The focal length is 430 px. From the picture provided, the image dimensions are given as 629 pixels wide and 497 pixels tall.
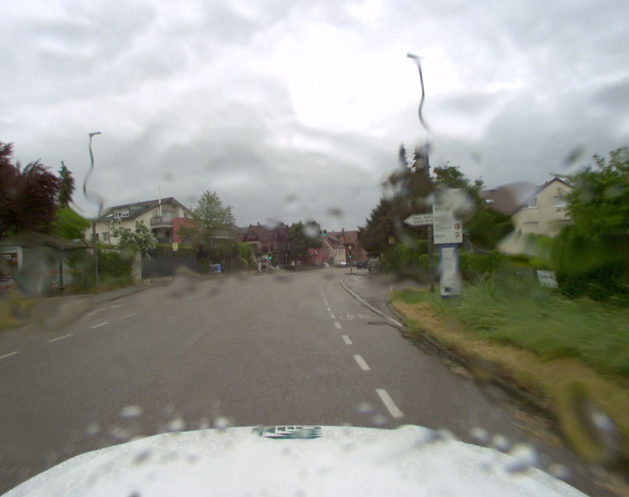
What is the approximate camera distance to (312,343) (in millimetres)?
8398

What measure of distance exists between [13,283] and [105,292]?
6.13 metres

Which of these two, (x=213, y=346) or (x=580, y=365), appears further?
(x=213, y=346)

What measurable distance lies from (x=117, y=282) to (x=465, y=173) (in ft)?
90.5

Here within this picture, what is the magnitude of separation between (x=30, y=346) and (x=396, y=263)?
32.6 meters

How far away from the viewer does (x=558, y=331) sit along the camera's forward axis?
582 cm

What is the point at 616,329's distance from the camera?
538 cm

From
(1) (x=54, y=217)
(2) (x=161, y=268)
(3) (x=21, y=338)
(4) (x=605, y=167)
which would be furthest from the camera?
(2) (x=161, y=268)

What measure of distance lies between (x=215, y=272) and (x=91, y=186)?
1097 inches

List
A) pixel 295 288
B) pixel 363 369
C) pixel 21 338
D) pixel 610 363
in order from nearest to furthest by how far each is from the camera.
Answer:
pixel 610 363 → pixel 363 369 → pixel 21 338 → pixel 295 288

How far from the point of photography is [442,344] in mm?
7336

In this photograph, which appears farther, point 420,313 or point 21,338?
point 420,313

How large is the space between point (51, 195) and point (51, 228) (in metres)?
1.57

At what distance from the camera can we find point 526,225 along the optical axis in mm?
52206

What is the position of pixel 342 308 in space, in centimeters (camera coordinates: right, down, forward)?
(85, 203, 1469)

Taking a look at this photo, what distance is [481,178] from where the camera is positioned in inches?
1448

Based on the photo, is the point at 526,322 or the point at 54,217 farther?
the point at 54,217

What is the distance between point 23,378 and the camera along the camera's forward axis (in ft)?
18.6

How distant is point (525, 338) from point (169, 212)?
62.3 m

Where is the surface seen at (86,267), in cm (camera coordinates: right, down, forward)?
(-1277, 105, 2297)

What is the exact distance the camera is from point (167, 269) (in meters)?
35.7

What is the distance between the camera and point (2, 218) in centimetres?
1716

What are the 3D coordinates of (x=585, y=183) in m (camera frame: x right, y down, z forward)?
(5.97, -1.40, 10.24)
